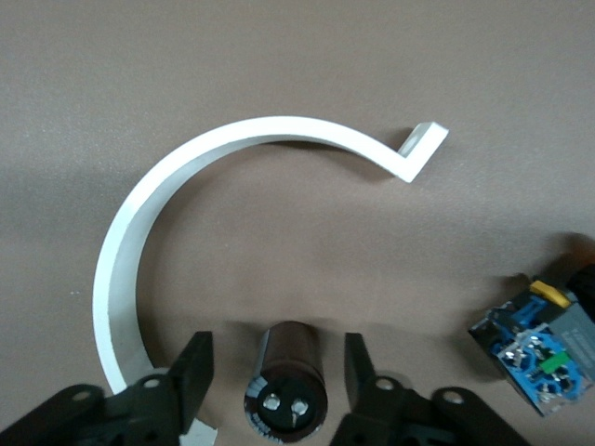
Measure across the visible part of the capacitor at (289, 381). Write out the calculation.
True size ≈ 2.6 cm
Edges: (254, 371), (325, 392)
Size in the image = √((325 − 254)² + (392 − 371)²) = 74 px
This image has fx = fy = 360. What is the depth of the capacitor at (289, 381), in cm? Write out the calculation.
Depth = focal length × true size ÷ size in the image = 360 × 2.6 ÷ 74 = 12.6 cm
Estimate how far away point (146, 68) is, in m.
0.160
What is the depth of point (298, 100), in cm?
16.0
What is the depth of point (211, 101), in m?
0.161
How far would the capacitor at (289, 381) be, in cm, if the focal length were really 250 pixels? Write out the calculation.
Depth = focal length × true size ÷ size in the image = 250 × 2.6 ÷ 74 = 8.8 cm
